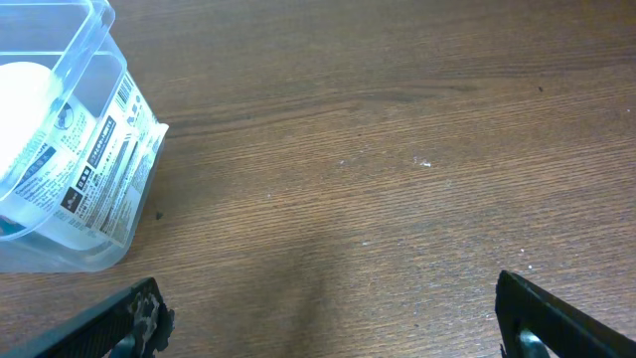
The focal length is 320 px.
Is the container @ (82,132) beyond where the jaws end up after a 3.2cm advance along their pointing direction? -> Yes.
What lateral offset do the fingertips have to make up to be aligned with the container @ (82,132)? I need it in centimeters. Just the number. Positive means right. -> -11.4
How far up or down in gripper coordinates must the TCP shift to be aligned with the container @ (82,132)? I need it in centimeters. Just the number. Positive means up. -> 2.6
